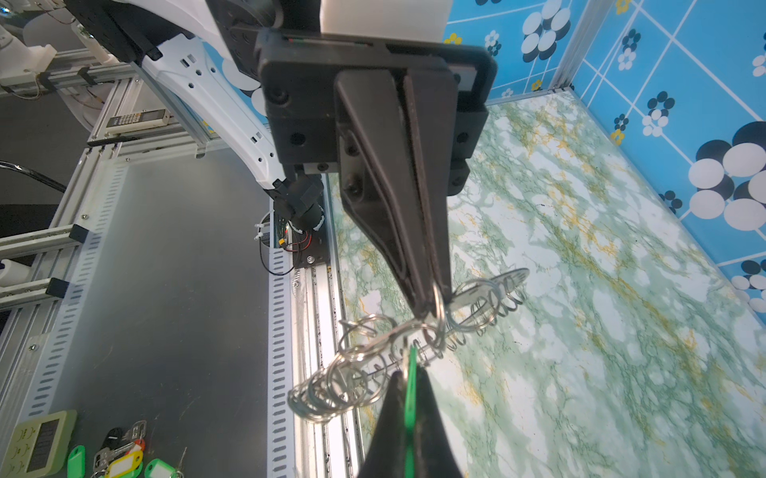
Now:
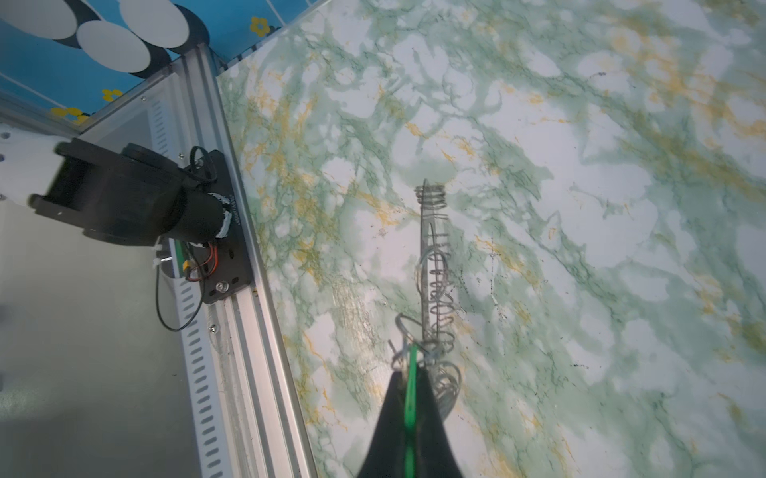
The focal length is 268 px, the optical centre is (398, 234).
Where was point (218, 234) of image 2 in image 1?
[315, 227]
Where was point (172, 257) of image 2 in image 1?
[270, 235]
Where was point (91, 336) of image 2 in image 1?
[196, 271]
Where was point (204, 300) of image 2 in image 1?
[294, 265]
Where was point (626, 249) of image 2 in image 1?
[547, 290]
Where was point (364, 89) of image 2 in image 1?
hidden
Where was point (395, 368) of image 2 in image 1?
[415, 329]
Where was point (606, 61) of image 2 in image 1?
[547, 198]
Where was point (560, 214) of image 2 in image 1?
[517, 266]
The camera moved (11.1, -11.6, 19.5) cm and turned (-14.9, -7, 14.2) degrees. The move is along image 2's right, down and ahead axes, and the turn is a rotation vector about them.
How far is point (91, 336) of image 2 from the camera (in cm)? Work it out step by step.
Same point in image 1: (196, 271)
Lens distortion: small
Corrected for the turn = (196, 271) rotated by (14.9, 7, -14.2) degrees = (252, 242)
Disparity in x = 252 - 91 = 161 px
Pixels from centre = 252 - 398 = -146 px
Depth = (focal length · move right - pixels from centre · move ahead) / disparity = (268 · 11.1 - (-146) · 19.5) / 161 = (2974.8 - (-2847)) / 161 = 5821.8 / 161 = 36.2 cm
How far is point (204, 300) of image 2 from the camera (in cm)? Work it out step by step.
Same point in image 1: (294, 265)
Lens distortion: small
Corrected for the turn = (294, 265) rotated by (14.9, 7, -14.2) degrees = (332, 215)
Disparity in x = 332 - 204 = 128 px
Pixels from centre = 332 - 398 = -66 px
Depth = (focal length · move right - pixels from centre · move ahead) / disparity = (268 · 11.1 - (-66) · 19.5) / 128 = (2974.8 - (-1287)) / 128 = 4261.8 / 128 = 33.3 cm
